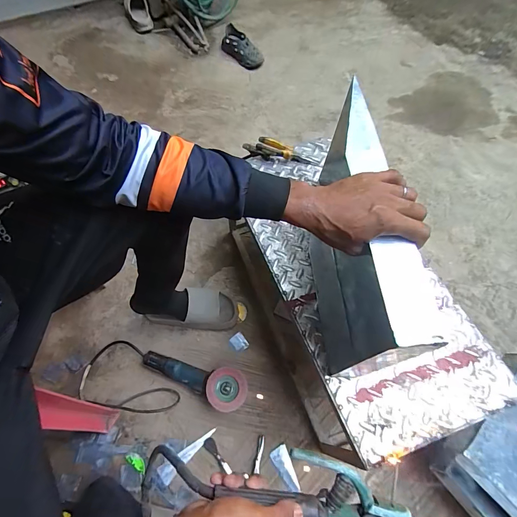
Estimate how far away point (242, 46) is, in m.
1.455
